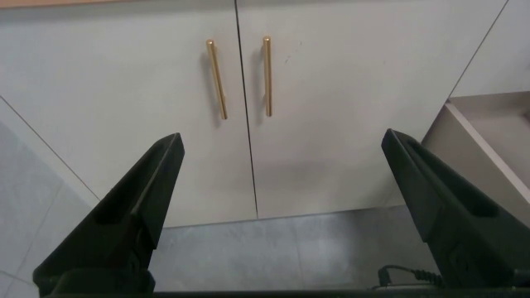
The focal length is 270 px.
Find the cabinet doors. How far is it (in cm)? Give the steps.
Location: (166, 124)
Edges: (27, 122), (243, 108)
Span in the image = sqrt((243 - 27)**2 + (122 - 108)**2) = 216 px
Actual span ~ 35.8 cm
Depth = focal length * actual span / span in the image = 270 * 35.8 / 216 = 44.8 cm
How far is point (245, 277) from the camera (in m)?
0.810
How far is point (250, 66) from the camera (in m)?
0.401
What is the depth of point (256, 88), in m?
0.434
